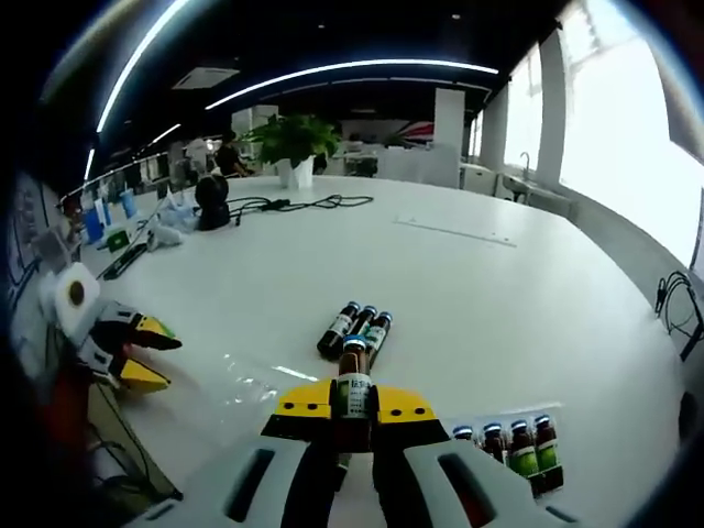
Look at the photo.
depth to point 419,339: 22.4 cm
the potted plant located at 295,141 z distance from camera: 71.8 cm
the brown medicine bottle located at 352,377 camera distance: 10.4 cm
